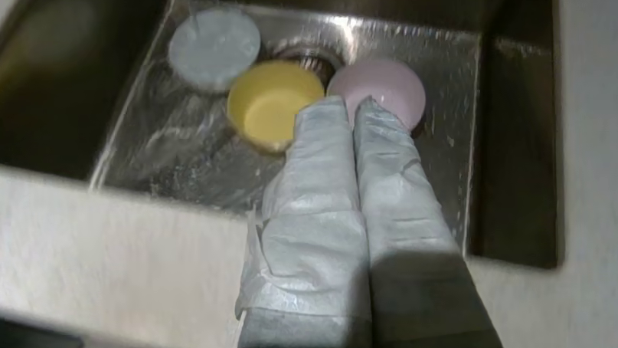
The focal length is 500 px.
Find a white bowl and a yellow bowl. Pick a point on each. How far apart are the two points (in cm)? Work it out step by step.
White bowl: pixel (214, 47), depth ~ 61.1 cm
Yellow bowl: pixel (269, 103), depth ~ 59.3 cm
Offset across the image ~ 9.8 cm
Depth offset = 61.1 - 59.3 = 1.8 cm
Straight-line distance = sqrt(offset across the image**2 + depth offset**2) = sqrt(9.8**2 + 1.8**2) = 10.0 cm
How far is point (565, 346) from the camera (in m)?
0.277
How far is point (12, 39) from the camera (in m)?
0.427
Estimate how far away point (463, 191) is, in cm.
54.3
